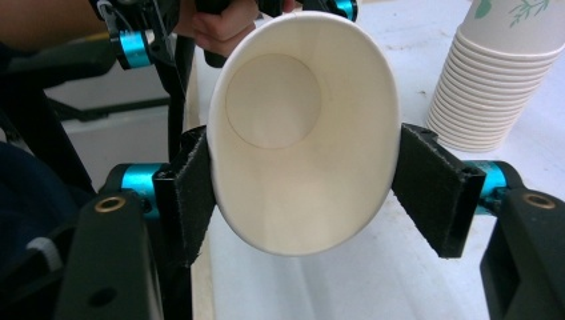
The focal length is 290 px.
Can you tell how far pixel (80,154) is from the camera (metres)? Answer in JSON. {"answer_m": 1.288}
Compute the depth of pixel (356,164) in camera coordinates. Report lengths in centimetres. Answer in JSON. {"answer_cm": 11.6}
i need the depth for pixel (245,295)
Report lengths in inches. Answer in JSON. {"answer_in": 7.5}
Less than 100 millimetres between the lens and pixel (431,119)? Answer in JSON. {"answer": false}
